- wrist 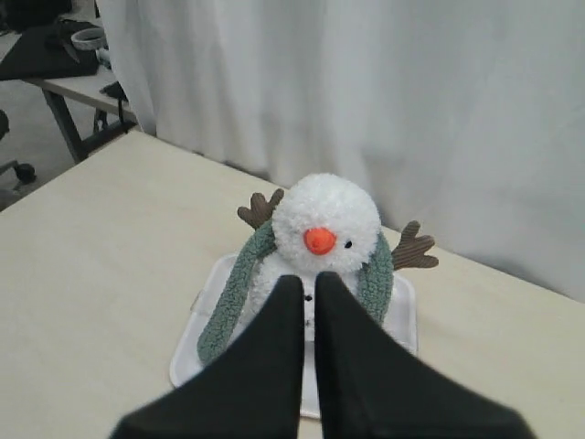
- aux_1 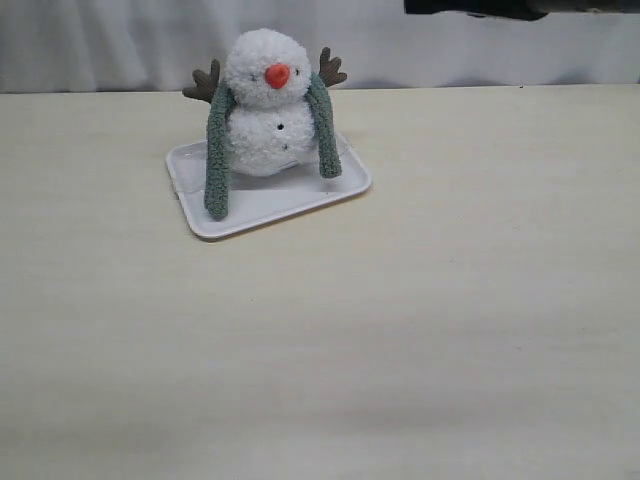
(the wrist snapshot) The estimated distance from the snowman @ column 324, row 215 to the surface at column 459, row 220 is 267 millimeters.
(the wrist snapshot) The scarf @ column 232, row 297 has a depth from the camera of 475 millimeters.
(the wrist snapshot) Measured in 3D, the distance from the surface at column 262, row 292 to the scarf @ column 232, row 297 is 33 millimeters.
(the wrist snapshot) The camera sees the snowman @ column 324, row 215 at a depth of 417 millimeters.
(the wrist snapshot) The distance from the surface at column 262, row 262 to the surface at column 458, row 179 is 271 millimeters.
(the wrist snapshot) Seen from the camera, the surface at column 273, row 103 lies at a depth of 656 millimeters.
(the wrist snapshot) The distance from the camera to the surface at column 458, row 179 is 567 millimeters.
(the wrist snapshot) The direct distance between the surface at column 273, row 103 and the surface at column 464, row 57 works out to 275 millimeters.
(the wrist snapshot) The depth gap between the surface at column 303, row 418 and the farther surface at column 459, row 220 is 143 millimeters.
